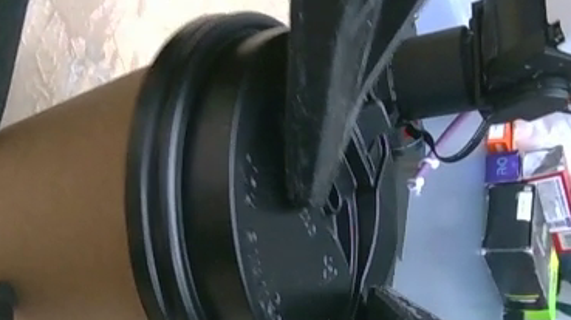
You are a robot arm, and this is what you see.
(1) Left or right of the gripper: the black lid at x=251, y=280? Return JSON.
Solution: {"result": "right"}
